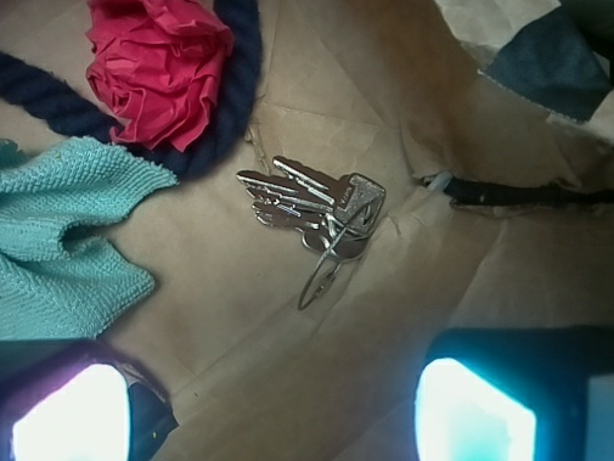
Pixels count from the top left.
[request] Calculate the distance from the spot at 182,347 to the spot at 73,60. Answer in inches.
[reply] 4.9
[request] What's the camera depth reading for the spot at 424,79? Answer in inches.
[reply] 6.5
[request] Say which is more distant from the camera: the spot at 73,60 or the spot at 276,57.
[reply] spot at 276,57
